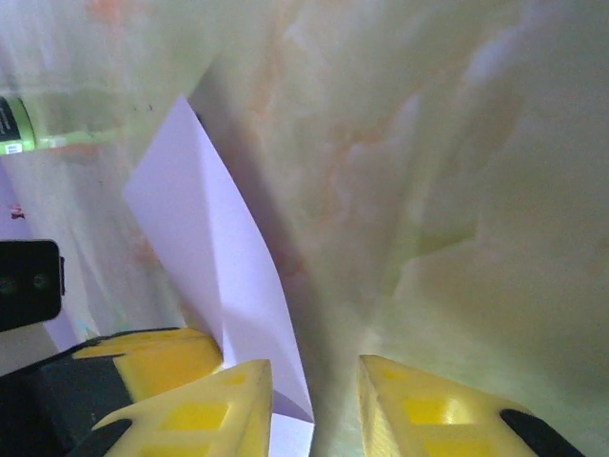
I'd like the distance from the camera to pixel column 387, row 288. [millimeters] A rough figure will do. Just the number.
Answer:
89
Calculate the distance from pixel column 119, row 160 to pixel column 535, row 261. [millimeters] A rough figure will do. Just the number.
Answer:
197
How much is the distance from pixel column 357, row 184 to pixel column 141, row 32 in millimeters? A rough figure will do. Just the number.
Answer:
110
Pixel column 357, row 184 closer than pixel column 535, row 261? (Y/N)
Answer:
N
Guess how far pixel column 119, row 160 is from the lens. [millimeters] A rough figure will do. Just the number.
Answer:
196
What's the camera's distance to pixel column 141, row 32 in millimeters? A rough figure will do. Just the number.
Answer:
138
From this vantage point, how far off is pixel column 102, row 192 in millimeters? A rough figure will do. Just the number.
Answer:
238
